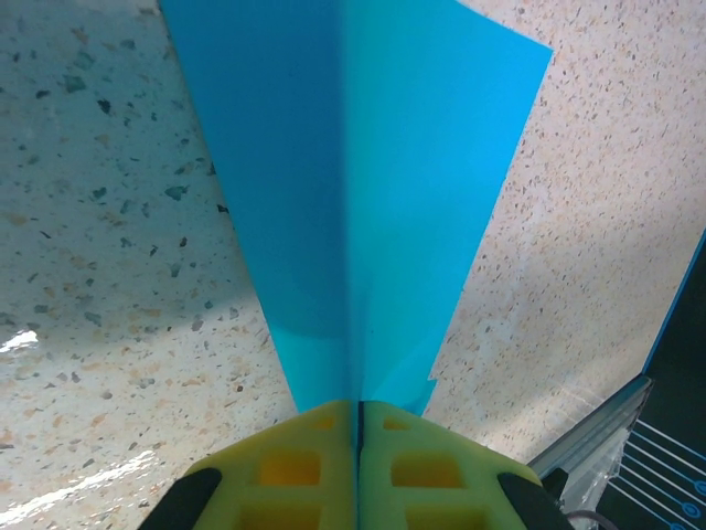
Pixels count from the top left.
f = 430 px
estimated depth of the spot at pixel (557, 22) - 15.5 cm
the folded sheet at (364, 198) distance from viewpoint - 12.9 cm
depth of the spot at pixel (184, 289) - 10.4 cm
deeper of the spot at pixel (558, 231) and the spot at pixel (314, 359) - the spot at pixel (558, 231)
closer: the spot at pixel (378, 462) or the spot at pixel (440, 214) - the spot at pixel (378, 462)
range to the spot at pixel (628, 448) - 55.2 cm
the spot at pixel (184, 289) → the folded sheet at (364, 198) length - 5.7 cm
